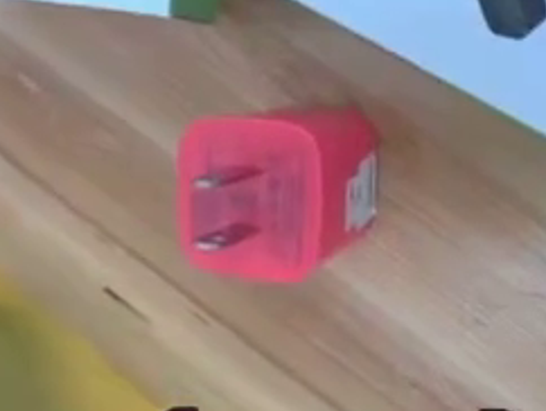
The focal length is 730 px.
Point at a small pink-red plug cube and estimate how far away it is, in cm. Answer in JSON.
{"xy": [276, 190], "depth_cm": 14.9}
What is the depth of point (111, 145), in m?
0.211
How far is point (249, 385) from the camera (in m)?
0.215
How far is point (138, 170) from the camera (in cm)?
20.9
